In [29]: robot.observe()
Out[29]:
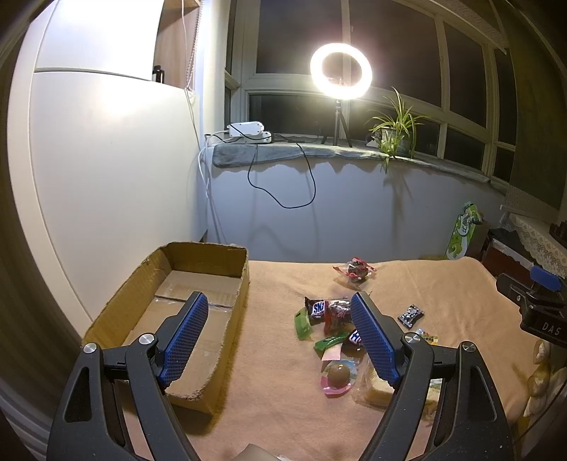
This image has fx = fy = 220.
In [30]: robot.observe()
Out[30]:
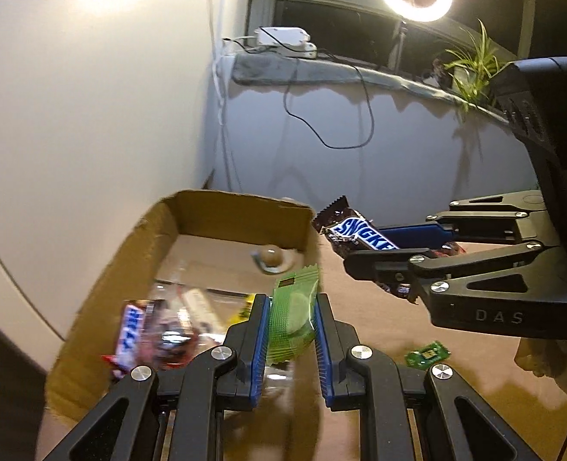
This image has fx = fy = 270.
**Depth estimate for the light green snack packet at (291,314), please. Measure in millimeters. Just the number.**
108

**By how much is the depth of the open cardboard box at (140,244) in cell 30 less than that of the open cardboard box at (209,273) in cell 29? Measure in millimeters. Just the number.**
149

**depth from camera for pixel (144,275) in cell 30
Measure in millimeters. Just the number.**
233

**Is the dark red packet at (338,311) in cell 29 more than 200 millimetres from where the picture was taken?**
yes

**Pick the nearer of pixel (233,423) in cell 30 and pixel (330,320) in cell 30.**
pixel (330,320) in cell 30

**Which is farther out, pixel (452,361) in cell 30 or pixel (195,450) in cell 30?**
pixel (452,361) in cell 30

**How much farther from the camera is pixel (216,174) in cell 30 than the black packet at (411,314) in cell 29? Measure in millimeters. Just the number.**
468

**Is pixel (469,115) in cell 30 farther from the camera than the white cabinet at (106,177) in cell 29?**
yes

